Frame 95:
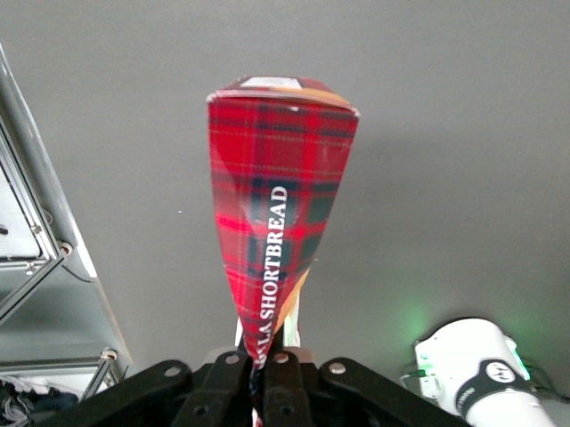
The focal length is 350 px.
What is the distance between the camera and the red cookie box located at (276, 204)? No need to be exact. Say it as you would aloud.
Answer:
ten centimetres
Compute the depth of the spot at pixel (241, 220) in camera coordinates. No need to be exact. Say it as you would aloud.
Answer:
ten centimetres
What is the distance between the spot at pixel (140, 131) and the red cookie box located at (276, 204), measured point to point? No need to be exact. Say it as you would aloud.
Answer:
forty-seven centimetres
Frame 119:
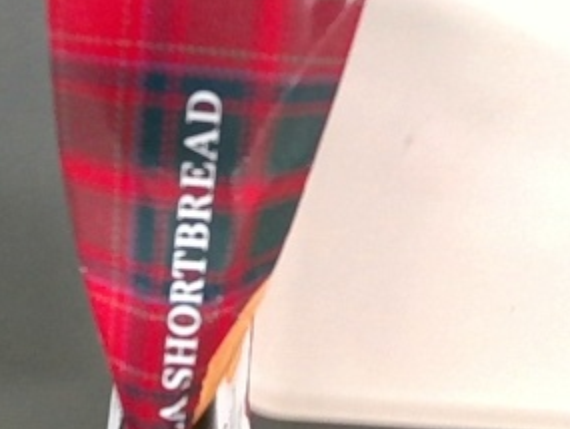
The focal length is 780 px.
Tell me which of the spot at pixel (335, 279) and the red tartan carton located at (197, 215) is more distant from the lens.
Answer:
the spot at pixel (335, 279)
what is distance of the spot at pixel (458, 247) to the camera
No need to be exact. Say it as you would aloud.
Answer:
thirty-five centimetres
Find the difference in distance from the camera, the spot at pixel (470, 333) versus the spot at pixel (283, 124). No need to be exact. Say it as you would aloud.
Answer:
twenty-seven centimetres
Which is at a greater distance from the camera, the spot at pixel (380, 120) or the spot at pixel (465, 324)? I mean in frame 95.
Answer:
the spot at pixel (465, 324)
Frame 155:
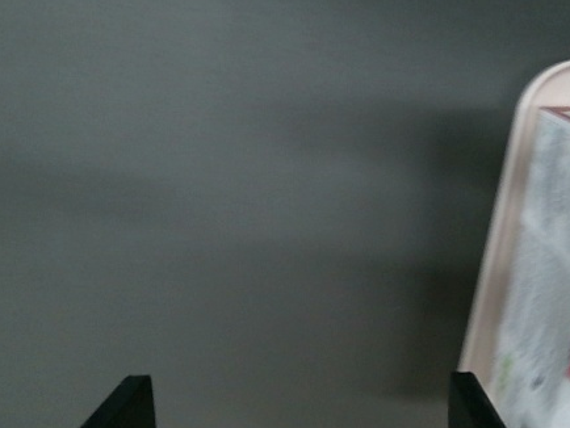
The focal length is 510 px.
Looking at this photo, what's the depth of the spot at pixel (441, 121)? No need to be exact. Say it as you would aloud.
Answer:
thirty-one centimetres
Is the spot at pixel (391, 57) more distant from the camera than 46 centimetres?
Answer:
no
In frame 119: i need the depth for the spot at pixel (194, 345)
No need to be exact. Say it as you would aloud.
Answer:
eleven centimetres
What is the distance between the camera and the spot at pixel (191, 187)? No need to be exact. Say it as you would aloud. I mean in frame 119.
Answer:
ten centimetres
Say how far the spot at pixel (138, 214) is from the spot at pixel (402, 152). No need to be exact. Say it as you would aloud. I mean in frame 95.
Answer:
forty-three centimetres
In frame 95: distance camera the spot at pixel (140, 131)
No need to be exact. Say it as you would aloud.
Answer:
fifty centimetres
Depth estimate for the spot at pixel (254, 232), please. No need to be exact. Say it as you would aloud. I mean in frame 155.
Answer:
thirty-five centimetres
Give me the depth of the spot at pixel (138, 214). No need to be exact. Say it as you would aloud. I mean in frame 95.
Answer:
fifty-seven centimetres
